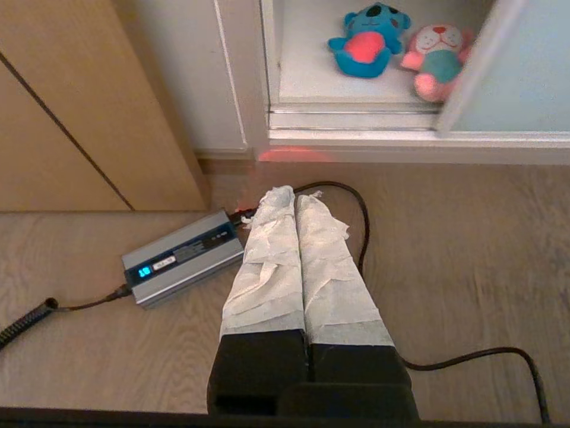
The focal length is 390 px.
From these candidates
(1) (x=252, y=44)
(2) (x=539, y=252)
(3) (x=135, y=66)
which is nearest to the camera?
(3) (x=135, y=66)

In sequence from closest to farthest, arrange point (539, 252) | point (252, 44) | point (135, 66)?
point (135, 66)
point (252, 44)
point (539, 252)

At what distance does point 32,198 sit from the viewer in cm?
72.6

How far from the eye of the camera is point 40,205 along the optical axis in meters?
0.757

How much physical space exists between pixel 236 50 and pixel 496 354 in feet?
2.154

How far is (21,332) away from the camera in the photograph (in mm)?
683

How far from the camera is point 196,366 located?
67.1 centimetres

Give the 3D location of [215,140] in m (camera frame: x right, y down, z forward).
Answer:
(-0.140, -0.147, 0.768)

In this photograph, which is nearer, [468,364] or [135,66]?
[135,66]

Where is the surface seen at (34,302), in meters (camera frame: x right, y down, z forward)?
(-0.499, 0.176, 0.728)

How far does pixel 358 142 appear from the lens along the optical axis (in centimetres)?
79.8

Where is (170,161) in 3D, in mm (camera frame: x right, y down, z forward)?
(-188, -85, 620)

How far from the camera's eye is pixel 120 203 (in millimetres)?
750

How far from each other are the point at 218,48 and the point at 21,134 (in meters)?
0.322

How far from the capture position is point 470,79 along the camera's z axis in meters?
0.657

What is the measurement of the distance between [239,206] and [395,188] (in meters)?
0.325

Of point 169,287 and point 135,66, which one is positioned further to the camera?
point 169,287

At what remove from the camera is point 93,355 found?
2.231ft

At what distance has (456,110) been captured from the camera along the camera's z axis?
0.724 meters

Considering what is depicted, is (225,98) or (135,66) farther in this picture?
(225,98)

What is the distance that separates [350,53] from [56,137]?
22.50 inches

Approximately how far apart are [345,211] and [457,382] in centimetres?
35.6

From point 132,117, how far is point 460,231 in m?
0.629
